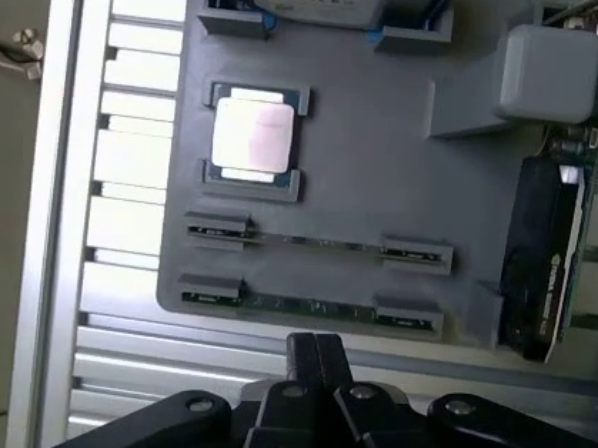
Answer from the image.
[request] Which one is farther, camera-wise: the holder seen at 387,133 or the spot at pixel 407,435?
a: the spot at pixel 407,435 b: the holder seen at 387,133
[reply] b
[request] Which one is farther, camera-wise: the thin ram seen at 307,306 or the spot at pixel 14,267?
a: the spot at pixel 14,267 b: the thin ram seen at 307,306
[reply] a
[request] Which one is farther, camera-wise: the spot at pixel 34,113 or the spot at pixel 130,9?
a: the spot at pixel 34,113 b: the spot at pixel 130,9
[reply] a
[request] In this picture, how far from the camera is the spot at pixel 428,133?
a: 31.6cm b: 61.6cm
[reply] a
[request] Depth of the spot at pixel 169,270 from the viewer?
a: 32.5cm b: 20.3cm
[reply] a
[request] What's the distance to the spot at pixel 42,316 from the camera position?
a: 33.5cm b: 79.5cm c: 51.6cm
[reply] a
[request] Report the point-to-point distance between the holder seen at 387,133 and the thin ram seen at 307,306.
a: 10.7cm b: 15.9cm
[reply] a
